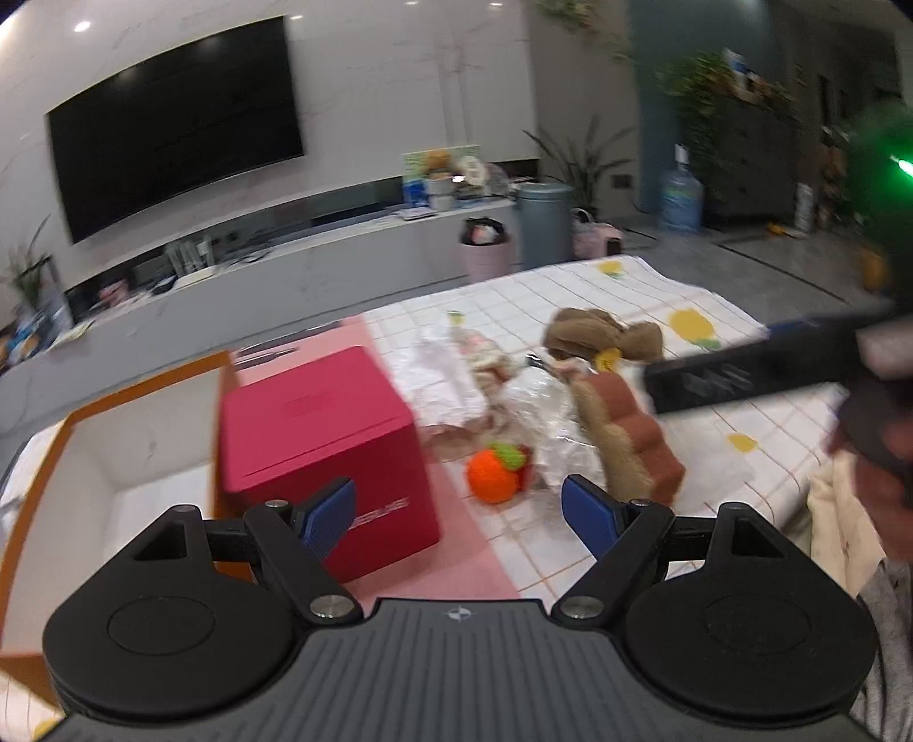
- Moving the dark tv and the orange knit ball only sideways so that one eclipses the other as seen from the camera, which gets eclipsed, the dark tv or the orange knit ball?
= the dark tv
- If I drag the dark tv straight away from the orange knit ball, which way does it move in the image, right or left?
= left
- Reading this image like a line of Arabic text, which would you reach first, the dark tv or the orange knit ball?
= the orange knit ball
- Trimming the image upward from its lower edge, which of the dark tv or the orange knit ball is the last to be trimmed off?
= the dark tv
